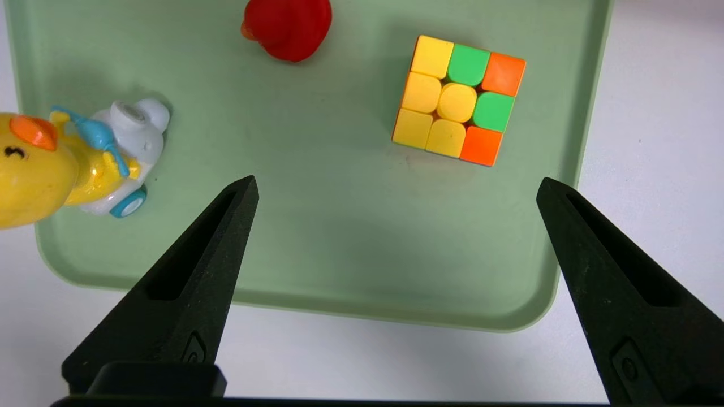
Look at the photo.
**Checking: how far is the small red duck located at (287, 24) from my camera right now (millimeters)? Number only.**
207

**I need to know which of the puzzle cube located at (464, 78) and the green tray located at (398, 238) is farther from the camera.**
green tray

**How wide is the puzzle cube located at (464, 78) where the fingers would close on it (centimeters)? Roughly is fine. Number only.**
5

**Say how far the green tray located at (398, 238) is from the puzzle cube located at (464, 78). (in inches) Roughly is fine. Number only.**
5

